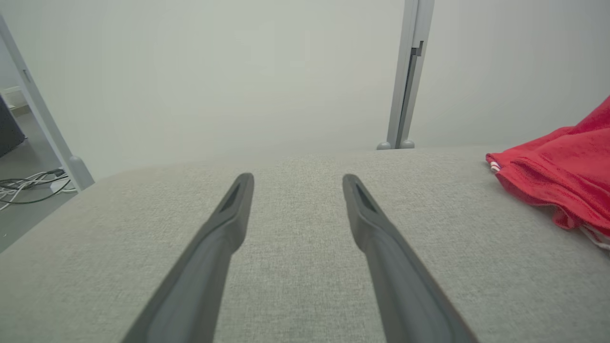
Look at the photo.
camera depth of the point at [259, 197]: 28 centimeters
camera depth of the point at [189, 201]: 29 centimeters
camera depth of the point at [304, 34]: 55 centimeters
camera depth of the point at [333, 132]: 68 centimeters
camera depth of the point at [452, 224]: 22 centimeters
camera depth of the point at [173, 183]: 33 centimeters
